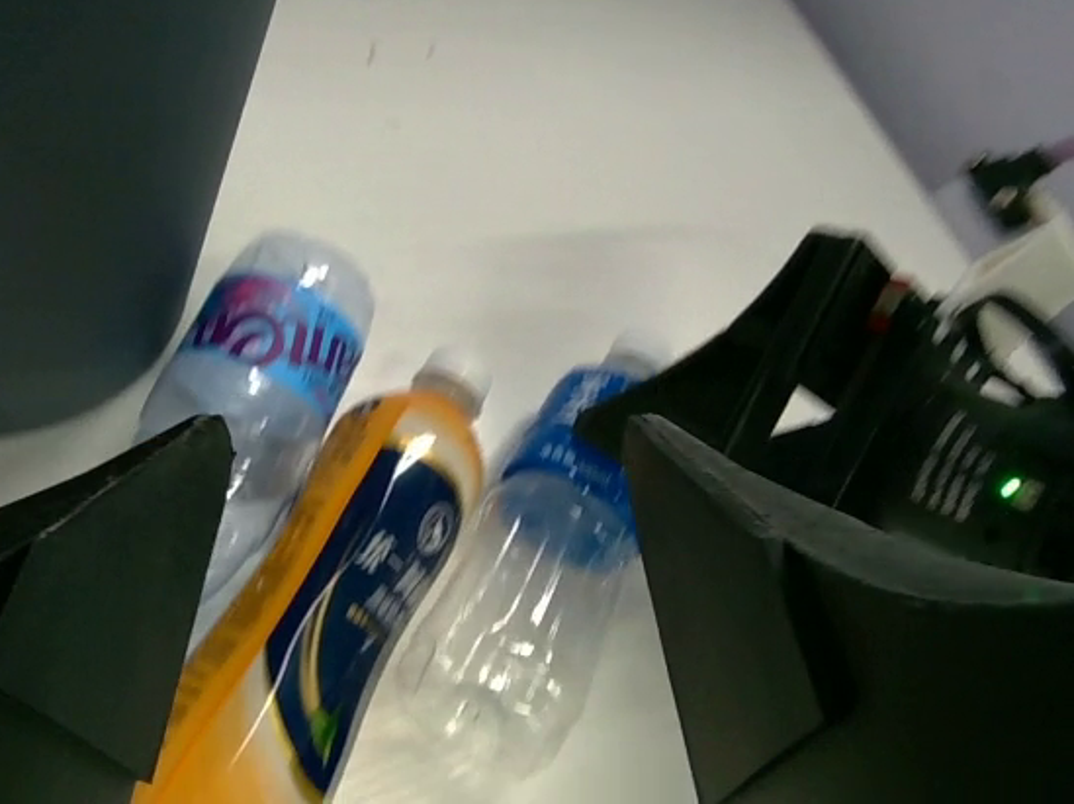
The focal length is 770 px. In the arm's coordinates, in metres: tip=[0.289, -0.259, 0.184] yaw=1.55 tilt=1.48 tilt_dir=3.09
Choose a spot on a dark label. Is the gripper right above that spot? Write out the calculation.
Dark label: pixel (351, 591)
Spot straight below the gripper: (300, 588)
Gap right in the picture ≈ 0.016 m
Gap up in the picture ≈ 0.000 m
Picture right, in the arm's axes = (cos(yaw), sin(yaw)) = (cos(1.55), sin(1.55)) = (0.021, 1.000)
Picture up, in the arm's axes = (-sin(yaw), cos(yaw)) = (-1.000, 0.021)
Move = gap right × picture right + gap up × picture up = 0.016 × (0.021, 1.000) + 0.000 × (-1.000, 0.021) = (0.000, 0.016) m
New position = tip + move = (0.289, -0.259) + (0.000, 0.016) = (0.289, -0.243) m
Distance to move = √(0.000² + 0.016²) = 0.016 m
Lined up (within 0.02 m)? 0.016 < 0.02, so yes
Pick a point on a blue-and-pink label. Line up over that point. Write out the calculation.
Blue-and-pink label: pixel (274, 335)
Spot straight below the gripper: (300, 588)
Gap right in the picture ≈ -0.021 m
Gap up in the picture ≈ 0.082 m
Picture right, in the arm's axes = (cos(yaw), sin(yaw)) = (cos(1.55), sin(1.55)) = (0.021, 1.000)
Picture up, in the arm's axes = (-sin(yaw), cos(yaw)) = (-1.000, 0.021)
Move = gap right × picture right + gap up × picture up = -0.021 × (0.021, 1.000) + 0.082 × (-1.000, 0.021) = (-0.082, -0.019) m
New position = tip + move = (0.289, -0.259) + (-0.082, -0.019) = (0.207, -0.278) m
Distance to move = √((-0.082)² + (-0.019)²) = 0.084 m
Already lined up (within 0.02 m)? 0.084 ≥ 0.02, so no
